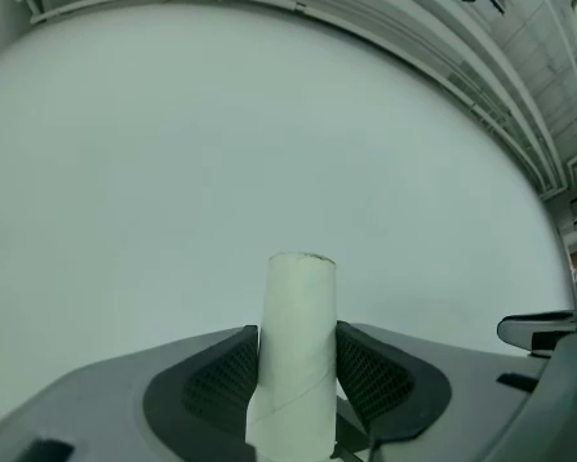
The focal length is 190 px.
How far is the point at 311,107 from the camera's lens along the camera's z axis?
1.274 feet

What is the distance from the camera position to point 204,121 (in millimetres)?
299

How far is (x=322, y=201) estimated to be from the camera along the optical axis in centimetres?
29.3

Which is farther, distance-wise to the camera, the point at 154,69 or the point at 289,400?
the point at 154,69

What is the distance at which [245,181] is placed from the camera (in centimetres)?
27.4

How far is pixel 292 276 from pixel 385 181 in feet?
1.083

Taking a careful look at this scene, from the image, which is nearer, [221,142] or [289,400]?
[289,400]

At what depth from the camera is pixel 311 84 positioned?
0.438m

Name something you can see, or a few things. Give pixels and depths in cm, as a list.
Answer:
- tube [297,343]: 9.9 cm

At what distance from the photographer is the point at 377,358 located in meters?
0.073

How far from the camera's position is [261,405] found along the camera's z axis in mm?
95

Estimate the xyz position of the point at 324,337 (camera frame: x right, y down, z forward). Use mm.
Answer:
(21, 61, 103)

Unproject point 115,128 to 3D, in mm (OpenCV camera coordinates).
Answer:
(-302, -179, 249)

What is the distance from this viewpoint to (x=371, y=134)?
1.333ft

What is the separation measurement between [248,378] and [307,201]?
23.7 cm

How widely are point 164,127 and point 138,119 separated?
0.061 meters

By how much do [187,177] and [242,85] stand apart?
271mm

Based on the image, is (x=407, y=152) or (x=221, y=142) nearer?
(x=221, y=142)
